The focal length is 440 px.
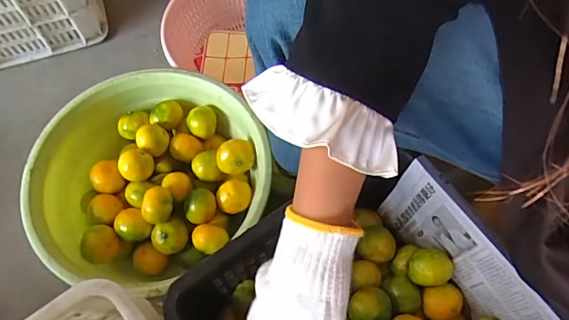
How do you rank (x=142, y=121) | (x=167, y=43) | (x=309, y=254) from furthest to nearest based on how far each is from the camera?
(x=167, y=43), (x=142, y=121), (x=309, y=254)

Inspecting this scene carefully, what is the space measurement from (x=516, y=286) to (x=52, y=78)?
3.018 ft

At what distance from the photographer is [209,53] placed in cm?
90.0

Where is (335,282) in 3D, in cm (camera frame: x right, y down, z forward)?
(3.1, 7.4, 26.5)

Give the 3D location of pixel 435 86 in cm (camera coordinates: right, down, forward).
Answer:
(13.1, -6.4, 38.0)

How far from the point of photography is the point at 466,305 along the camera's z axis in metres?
0.579

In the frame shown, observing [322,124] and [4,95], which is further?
[4,95]

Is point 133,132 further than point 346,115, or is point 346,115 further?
point 133,132

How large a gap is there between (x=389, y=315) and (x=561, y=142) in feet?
0.981

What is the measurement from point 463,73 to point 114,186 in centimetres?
56.7

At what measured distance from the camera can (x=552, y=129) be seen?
0.363 m

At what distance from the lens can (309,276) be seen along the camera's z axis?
0.265 meters

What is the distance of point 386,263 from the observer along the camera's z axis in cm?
61.5

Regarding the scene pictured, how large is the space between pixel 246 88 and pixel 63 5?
26.63 inches

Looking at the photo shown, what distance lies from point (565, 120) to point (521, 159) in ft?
0.160

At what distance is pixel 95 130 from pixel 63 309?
392 millimetres

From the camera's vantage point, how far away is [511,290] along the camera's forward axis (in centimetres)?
48.6

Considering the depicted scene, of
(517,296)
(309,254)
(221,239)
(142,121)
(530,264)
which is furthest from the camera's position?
(142,121)

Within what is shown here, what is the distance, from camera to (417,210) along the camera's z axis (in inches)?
22.28

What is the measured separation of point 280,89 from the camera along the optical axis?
31.7 cm

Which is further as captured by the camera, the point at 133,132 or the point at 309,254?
the point at 133,132

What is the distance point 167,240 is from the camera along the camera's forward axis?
682 millimetres

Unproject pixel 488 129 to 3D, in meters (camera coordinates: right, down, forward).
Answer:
(0.187, -0.028, 0.400)
